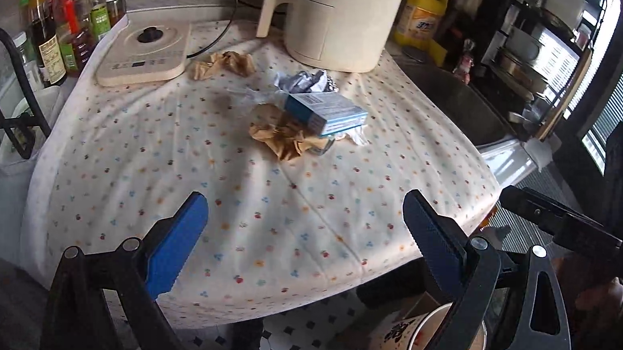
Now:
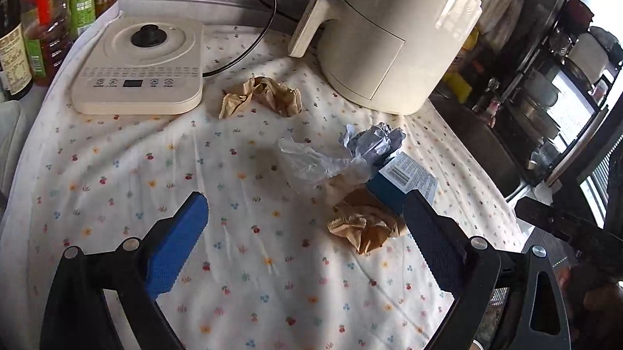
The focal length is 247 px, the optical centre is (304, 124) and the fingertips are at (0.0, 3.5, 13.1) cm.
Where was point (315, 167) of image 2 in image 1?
[249, 97]
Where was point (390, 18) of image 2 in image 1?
out of view
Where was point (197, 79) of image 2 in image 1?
[181, 57]
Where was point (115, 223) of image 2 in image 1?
[120, 142]
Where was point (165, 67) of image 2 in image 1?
[160, 52]
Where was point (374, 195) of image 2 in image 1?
[290, 114]
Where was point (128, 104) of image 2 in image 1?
[135, 76]
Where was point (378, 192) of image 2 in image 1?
[291, 110]
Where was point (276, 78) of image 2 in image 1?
[242, 53]
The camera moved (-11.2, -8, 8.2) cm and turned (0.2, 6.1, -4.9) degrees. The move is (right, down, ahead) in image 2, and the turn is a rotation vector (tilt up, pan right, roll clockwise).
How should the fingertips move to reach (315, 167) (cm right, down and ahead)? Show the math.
Same point in image 1: (249, 97)
Lens distortion: small
Without the rotation = (249, 97) rotated by (-0.2, -6.1, 4.9) degrees = (223, 91)
Parallax in x = 223 - 315 = -92 px
Pixels from centre = 223 - 304 = -81 px
Depth = (focal length * move right - pixels from centre * move ahead) / parallax = (247 * (-11.2) - (-81) * 8.2) / (-92) = (-2766.4 - (-664.2)) / (-92) = -2102.2 / (-92) = 22.8 cm
Right of the camera = (x - centre x) * depth / focal length = (315 - 304) * 22.8 / 247 = 1.0 cm
Down from the camera = (y - centre y) * depth / focal length = (167 - 124) * 22.8 / 247 = 4.0 cm
From the fingertips = (right, down, depth) - fingertips = (1.0, 4.0, 22.8) - (0.0, 3.5, 13.1) = (1.0, 0.5, 9.7) cm
Would the fingertips close on that exact spot? no
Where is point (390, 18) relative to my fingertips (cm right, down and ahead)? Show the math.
Same point in image 1: out of view, so can't triangulate
Depth ~ 29.2 cm
Right of the camera ~ 11.4 cm
Down from the camera ~ -14.2 cm
From the fingertips = (right, down, depth) - fingertips = (11.4, -14.2, 29.2) - (0.0, 3.5, 13.1) = (11.4, -17.7, 16.1) cm
Would the fingertips close on that exact spot? no
